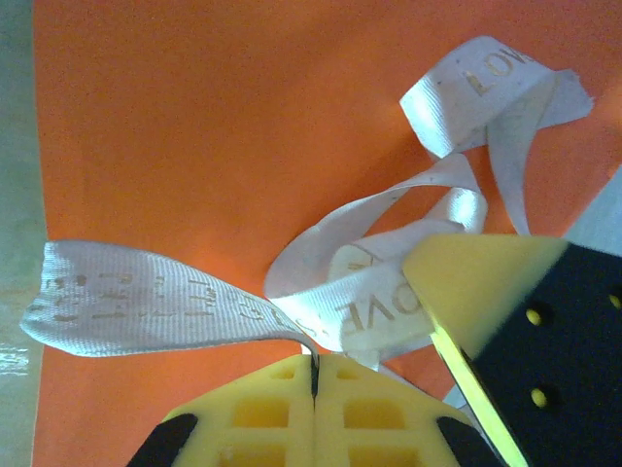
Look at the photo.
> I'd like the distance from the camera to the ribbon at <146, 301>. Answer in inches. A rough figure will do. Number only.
4
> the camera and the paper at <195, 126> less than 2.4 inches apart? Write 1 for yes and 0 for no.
0
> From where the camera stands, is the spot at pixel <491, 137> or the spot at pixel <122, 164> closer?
spot at pixel <122, 164>
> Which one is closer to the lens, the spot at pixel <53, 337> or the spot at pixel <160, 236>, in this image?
spot at pixel <53, 337>
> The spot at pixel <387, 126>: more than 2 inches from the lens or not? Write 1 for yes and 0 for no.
1
